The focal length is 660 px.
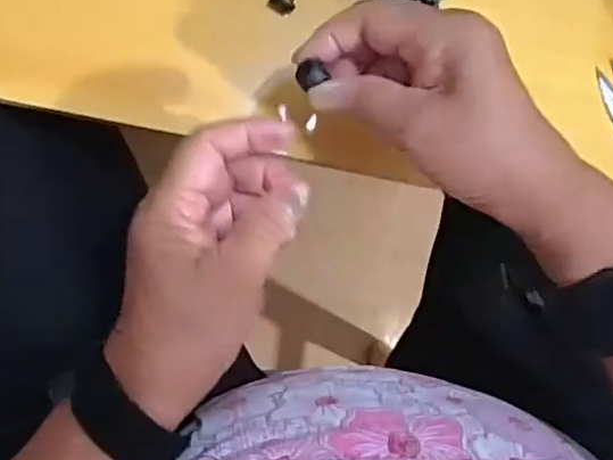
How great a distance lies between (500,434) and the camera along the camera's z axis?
33.1 cm

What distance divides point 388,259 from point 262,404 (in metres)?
0.553

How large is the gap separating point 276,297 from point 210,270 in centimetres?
61.5

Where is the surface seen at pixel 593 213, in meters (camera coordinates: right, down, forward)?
(0.121, -0.007, 0.285)

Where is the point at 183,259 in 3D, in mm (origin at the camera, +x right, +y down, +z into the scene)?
(-54, 12, 283)

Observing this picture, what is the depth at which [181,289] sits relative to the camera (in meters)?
0.279

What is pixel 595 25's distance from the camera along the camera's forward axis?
16.42 inches

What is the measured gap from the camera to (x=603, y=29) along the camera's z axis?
417 mm

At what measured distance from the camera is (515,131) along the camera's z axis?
0.289 m

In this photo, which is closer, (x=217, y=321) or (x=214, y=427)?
(x=217, y=321)

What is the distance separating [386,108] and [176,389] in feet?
0.503

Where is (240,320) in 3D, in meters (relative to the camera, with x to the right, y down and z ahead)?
(-0.030, 0.039, 0.288)

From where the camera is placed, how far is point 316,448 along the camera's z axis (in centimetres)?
30.6

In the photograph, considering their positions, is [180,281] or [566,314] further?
[566,314]

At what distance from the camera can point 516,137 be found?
0.945ft

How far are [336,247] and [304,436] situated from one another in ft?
1.931

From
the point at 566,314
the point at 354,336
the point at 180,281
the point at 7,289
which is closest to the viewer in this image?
the point at 180,281

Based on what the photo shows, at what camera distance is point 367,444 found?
0.305 metres

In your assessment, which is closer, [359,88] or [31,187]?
[359,88]

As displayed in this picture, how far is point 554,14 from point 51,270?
1.161 feet

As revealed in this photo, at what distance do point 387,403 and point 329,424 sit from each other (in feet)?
0.115

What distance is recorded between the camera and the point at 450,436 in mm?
317

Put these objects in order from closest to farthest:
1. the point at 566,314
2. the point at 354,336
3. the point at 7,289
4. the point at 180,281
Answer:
the point at 180,281, the point at 566,314, the point at 7,289, the point at 354,336
